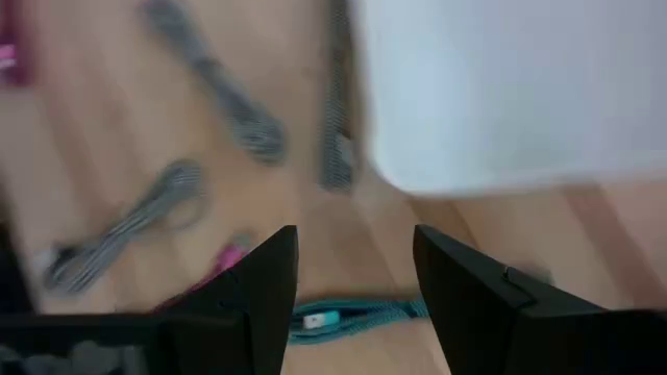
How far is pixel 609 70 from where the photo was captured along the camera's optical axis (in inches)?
7.31

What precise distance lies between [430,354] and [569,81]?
0.180 meters

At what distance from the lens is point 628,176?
18.7 centimetres

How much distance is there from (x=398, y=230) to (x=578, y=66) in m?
0.139

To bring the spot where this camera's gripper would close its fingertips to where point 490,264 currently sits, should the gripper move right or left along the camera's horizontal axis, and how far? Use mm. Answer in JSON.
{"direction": "right", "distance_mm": 25}

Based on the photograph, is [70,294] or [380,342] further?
[70,294]

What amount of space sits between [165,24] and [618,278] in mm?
341

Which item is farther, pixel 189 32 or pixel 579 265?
pixel 189 32

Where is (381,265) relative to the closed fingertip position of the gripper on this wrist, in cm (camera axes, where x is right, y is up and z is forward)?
(2.1, -3.2, 10.8)

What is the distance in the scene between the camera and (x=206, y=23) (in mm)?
253

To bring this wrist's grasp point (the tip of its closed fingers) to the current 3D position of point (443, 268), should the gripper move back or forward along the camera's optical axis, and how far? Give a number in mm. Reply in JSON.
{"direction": "back", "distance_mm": 24}

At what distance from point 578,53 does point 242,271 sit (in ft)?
0.717

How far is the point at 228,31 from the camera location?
249 millimetres

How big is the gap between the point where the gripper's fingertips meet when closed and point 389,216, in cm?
11.1

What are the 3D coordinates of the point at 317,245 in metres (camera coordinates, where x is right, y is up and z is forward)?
(-0.010, -0.039, 0.227)

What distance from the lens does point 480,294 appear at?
2.72 inches

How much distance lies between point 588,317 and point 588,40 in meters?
0.208

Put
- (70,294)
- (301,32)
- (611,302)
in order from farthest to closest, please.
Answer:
(70,294) > (301,32) > (611,302)

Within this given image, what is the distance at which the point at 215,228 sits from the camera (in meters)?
0.243

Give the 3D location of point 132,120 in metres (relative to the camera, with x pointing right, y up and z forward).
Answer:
(-0.156, 0.051, 0.263)

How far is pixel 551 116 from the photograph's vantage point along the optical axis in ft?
0.632

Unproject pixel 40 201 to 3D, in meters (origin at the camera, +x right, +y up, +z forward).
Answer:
(-0.243, -0.013, 0.279)

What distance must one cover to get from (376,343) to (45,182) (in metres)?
0.292

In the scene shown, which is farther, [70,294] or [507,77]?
[70,294]

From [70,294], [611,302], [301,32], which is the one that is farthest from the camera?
[70,294]

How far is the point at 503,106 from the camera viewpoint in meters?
0.200

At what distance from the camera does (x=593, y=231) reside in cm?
19.1
